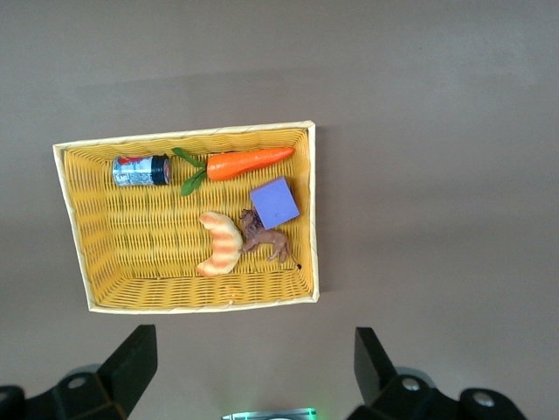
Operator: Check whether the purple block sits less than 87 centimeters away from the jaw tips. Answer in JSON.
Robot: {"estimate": true}
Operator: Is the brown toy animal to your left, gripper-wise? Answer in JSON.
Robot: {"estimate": true}
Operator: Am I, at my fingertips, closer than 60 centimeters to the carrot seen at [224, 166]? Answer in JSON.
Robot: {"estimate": true}
